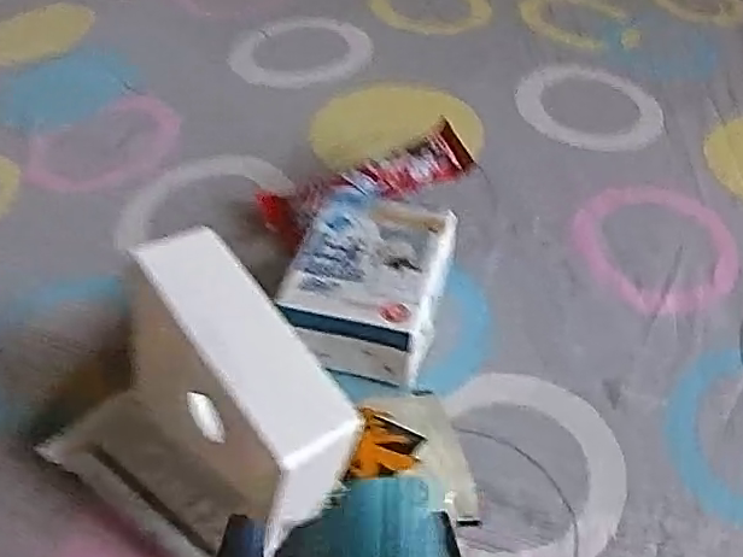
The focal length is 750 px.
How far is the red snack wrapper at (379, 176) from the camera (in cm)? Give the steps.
Actual size ≈ 11.9 cm
Endpoints: (264, 222), (463, 144)
Apparent size = √((463 − 264)² + (222 − 144)²) = 214 px
Distance from the camera = focal length × actual size ÷ apparent size = 750 × 11.9 ÷ 214 = 41.7 cm
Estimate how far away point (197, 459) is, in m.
0.293
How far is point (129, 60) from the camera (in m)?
0.537
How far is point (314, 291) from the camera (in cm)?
33.0
